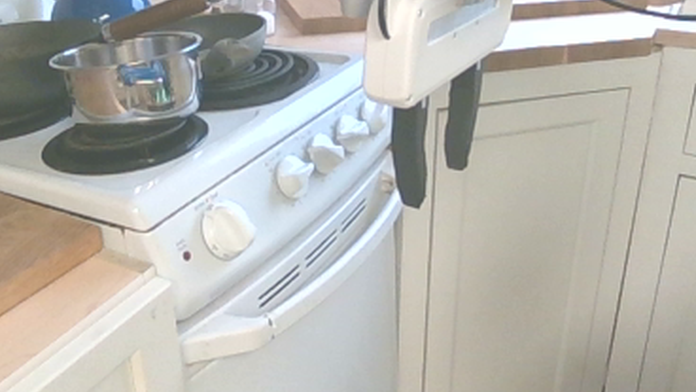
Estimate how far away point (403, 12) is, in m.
0.482
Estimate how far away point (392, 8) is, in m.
0.483
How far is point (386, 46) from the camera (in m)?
0.491
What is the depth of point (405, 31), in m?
0.482
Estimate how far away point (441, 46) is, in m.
0.526
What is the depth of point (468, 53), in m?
0.571
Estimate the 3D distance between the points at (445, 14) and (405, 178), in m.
0.130
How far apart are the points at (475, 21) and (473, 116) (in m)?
0.094
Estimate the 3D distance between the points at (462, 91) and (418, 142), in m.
0.097
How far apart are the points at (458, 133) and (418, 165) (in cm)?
9.3
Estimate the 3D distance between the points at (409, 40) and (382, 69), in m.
0.027
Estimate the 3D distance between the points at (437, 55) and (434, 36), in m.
0.017
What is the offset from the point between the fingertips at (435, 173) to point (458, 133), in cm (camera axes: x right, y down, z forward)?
2.4, -3.3, 2.1
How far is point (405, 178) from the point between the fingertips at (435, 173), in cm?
5.2
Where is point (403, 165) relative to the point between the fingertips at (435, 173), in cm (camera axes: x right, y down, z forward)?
-3.4, -0.9, -4.6
